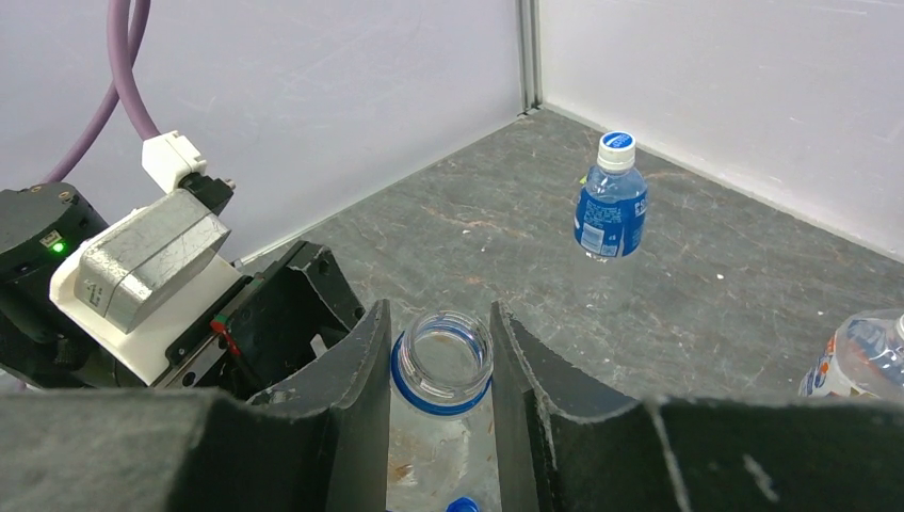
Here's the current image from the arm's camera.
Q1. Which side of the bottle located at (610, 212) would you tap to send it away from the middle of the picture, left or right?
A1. Left.

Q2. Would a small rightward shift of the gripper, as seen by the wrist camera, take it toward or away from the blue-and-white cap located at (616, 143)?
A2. Toward.

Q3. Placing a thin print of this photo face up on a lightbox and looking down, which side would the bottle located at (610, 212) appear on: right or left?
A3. Right.

